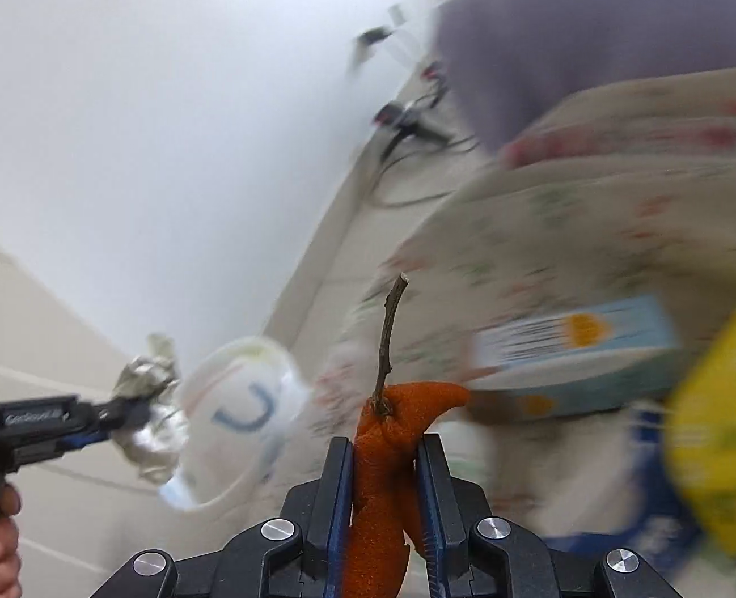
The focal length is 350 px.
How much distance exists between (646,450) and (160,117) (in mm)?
805

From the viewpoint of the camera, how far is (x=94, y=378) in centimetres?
36.5

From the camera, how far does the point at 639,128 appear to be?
0.472 feet

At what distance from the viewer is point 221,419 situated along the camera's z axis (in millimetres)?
418

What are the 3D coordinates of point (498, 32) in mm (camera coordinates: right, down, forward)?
(77, -170, 174)

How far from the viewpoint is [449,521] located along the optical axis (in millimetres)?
67

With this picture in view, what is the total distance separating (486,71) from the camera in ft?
0.650

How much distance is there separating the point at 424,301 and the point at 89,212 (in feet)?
1.772

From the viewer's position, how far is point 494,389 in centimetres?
18.6

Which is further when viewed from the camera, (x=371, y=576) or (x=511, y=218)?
(x=511, y=218)

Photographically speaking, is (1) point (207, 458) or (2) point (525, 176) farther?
(1) point (207, 458)

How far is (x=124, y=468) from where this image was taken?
1.224 ft

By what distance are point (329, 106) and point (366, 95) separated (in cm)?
24.8

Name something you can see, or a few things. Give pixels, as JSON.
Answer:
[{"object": "basin", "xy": [242, 413]}, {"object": "brown stem", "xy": [386, 341]}]

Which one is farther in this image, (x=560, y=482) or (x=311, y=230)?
(x=311, y=230)

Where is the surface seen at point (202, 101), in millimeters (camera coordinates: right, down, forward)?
(-349, -419, 632)

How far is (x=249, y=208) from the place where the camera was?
75.7 cm

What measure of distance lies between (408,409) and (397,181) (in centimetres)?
108.9
